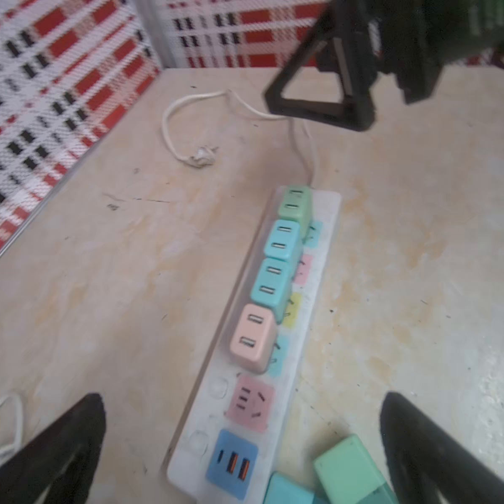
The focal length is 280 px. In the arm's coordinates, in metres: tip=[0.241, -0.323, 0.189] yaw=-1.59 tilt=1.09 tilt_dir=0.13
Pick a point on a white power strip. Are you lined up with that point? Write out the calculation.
White power strip: pixel (206, 421)
Going straight down, the gripper lands at: (300, 437)
Gap right in the picture ≈ -0.073 m
Gap up in the picture ≈ 0.011 m
Picture right, in the arm's axes = (cos(yaw), sin(yaw)) = (cos(-1.59), sin(-1.59)) = (-0.019, -1.000)
Picture up, in the arm's axes = (-sin(yaw), cos(yaw)) = (1.000, -0.019)
Move = gap right · picture right + gap up · picture up = -0.073 · (-0.019, -1.000) + 0.011 · (1.000, -0.019) = (0.012, 0.073) m
Target = tip + move = (0.241, -0.323) + (0.012, 0.073) = (0.253, -0.250) m
Distance to move = √(0.012² + 0.073²) = 0.074 m
Lined up (within 0.02 m)? 0.074 ≥ 0.02, so no
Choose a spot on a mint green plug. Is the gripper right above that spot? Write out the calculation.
Mint green plug: pixel (349, 475)
Going straight down, the gripper lands at: (300, 437)
Gap right in the picture ≈ 0.034 m
Gap up in the picture ≈ -0.022 m
Picture right, in the arm's axes = (cos(yaw), sin(yaw)) = (cos(-1.59), sin(-1.59)) = (-0.019, -1.000)
Picture up, in the arm's axes = (-sin(yaw), cos(yaw)) = (1.000, -0.019)
Move = gap right · picture right + gap up · picture up = 0.034 · (-0.019, -1.000) + (-0.022) · (1.000, -0.019) = (-0.023, -0.034) m
Target = tip + move = (0.241, -0.323) + (-0.023, -0.034) = (0.218, -0.357) m
Distance to move = √((-0.023)² + (-0.034)²) = 0.041 m
Lined up (within 0.02 m)? 0.041 ≥ 0.02, so no
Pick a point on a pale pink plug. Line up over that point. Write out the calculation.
Pale pink plug: pixel (251, 342)
Going straight down, the gripper lands at: (300, 437)
Gap right in the picture ≈ -0.023 m
Gap up in the picture ≈ 0.057 m
Picture right, in the arm's axes = (cos(yaw), sin(yaw)) = (cos(-1.59), sin(-1.59)) = (-0.019, -1.000)
Picture up, in the arm's axes = (-sin(yaw), cos(yaw)) = (1.000, -0.019)
Move = gap right · picture right + gap up · picture up = -0.023 · (-0.019, -1.000) + 0.057 · (1.000, -0.019) = (0.057, 0.022) m
Target = tip + move = (0.241, -0.323) + (0.057, 0.022) = (0.298, -0.301) m
Distance to move = √(0.057² + 0.022²) = 0.061 m
Lined up before moving (within 0.02 m)? 0.061 ≥ 0.02, so no
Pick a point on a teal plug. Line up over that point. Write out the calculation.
Teal plug: pixel (271, 291)
Going straight down, the gripper lands at: (300, 437)
Gap right in the picture ≈ -0.005 m
Gap up in the picture ≈ 0.096 m
Picture right, in the arm's axes = (cos(yaw), sin(yaw)) = (cos(-1.59), sin(-1.59)) = (-0.019, -1.000)
Picture up, in the arm's axes = (-sin(yaw), cos(yaw)) = (1.000, -0.019)
Move = gap right · picture right + gap up · picture up = -0.005 · (-0.019, -1.000) + 0.096 · (1.000, -0.019) = (0.096, 0.003) m
Target = tip + move = (0.241, -0.323) + (0.096, 0.003) = (0.337, -0.320) m
Distance to move = √(0.096² + 0.003²) = 0.096 m
Lined up before moving (within 0.02 m)? 0.096 ≥ 0.02, so no
